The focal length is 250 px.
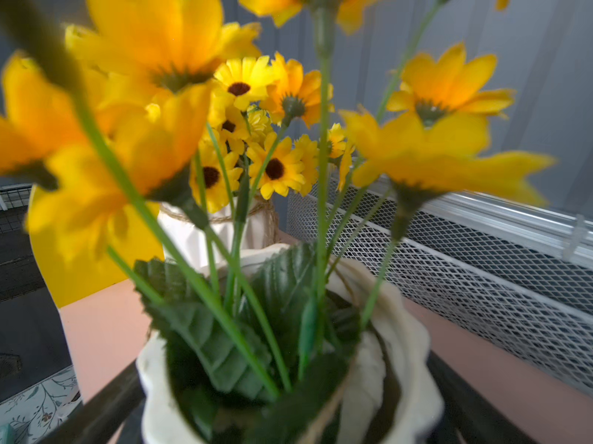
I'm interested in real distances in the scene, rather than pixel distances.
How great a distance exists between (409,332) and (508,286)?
131 mm

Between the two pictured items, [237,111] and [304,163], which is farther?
[304,163]

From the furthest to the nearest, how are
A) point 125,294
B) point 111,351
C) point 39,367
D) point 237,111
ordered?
point 39,367 > point 125,294 > point 111,351 > point 237,111

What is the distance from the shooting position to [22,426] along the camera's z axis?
1.488 feet

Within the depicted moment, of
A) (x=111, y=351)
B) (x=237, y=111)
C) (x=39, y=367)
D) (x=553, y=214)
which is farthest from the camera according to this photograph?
(x=39, y=367)

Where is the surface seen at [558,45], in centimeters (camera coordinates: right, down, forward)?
(22.4, -14.1, 21.6)

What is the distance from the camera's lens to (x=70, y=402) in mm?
475

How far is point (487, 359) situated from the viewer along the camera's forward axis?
0.163 metres

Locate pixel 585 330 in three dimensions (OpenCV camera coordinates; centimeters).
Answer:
(15.7, 5.5, 14.0)

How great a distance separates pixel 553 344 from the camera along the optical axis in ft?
0.503

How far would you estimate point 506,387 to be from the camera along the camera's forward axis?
0.487 feet

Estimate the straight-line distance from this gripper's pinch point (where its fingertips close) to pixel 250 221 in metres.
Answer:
0.101

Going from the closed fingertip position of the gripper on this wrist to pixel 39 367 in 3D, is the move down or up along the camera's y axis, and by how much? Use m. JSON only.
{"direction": "down", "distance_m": 0.265}

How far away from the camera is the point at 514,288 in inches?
6.23

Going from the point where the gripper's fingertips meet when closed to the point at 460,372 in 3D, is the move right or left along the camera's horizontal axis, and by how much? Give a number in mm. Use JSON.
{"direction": "right", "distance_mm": 100}

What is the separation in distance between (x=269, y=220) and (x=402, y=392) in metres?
0.140

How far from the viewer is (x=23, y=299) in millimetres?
512

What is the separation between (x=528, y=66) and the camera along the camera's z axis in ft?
0.760

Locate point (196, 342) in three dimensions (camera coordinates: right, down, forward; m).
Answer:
(-0.026, 0.029, 0.064)

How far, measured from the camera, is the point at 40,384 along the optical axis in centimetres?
51.5

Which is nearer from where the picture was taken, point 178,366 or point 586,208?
point 178,366

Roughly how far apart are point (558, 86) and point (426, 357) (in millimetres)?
287

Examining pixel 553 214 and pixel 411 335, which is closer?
pixel 411 335

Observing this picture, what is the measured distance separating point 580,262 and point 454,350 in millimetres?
140

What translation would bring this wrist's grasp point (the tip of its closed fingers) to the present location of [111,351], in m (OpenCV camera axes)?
(-0.112, 0.025, 0.055)

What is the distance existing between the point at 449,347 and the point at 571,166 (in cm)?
20.5

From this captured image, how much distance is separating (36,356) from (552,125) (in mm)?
958
